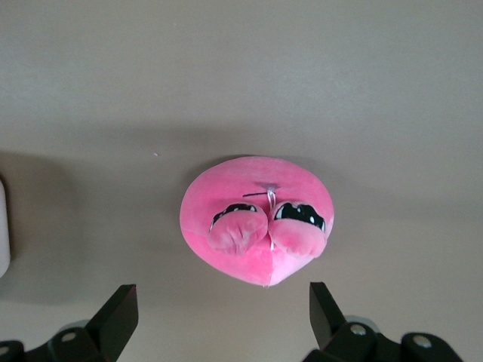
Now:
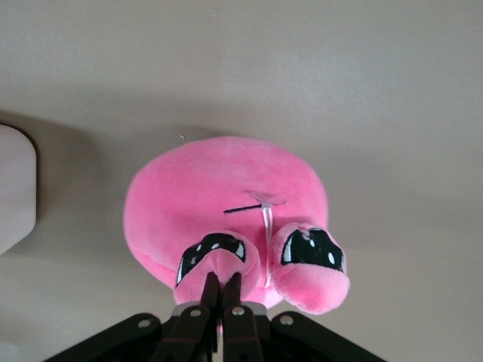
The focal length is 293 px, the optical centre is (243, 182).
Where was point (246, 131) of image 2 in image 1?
[224, 144]
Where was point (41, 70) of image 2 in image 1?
[5, 100]
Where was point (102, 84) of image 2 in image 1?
[69, 109]
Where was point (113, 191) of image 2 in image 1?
[90, 221]
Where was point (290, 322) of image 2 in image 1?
on the gripper
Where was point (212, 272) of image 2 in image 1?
moved
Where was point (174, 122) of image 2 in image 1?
[148, 142]
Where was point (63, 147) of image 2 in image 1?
[34, 179]
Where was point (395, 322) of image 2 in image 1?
hidden
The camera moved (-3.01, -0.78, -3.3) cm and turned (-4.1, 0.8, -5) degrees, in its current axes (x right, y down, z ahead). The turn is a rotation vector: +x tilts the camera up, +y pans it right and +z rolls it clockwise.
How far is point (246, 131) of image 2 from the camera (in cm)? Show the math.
Match in image 1: (224, 144)
Lens distortion: small
With the camera's turn undone = (224, 144) rotated by (4.1, -0.8, 5) degrees = (224, 121)
Shift in x = 224 - 246 = -22 px
Pixels from centre = 224 - 243 = -19 px
Depth = (focal length * move right - pixels from centre * move ahead) / shift = (293 * (-3.01) - (-19) * (-3.3)) / (-22) = (-881.93 - 62.7) / (-22) = -944.63 / (-22) = 42.9 cm
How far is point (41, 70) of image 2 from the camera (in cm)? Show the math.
Match in image 1: (5, 100)
Lens distortion: small
With the camera's turn undone = (5, 100) rotated by (4.1, -0.8, 5) degrees = (1, 54)
Shift in x = 1 - 41 = -40 px
Pixels from centre = 1 - 243 = -242 px
Depth = (focal length * move right - pixels from centre * move ahead) / shift = (293 * (-3.01) - (-242) * (-3.3)) / (-40) = (-881.93 - 798.6) / (-40) = -1680.53 / (-40) = 42.0 cm
